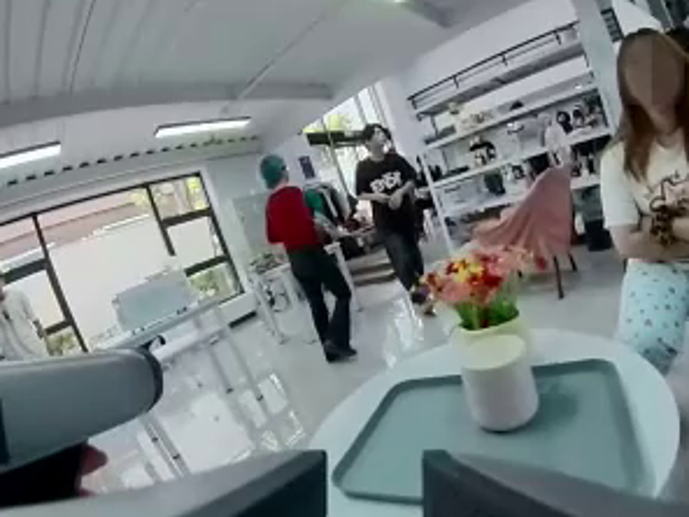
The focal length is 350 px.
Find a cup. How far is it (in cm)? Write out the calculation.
Pixel: (501, 383)
Edges: (463, 392), (531, 376)
Apparent size = sqrt((531 - 463)^2 + (392 - 376)^2) = 70 px
True size: about 7.9 cm
Depth = focal length * true size / apparent size = 350 * 7.9 / 70 = 39.5 cm
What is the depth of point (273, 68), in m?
3.502
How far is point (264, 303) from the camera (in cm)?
340.3
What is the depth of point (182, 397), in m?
2.926
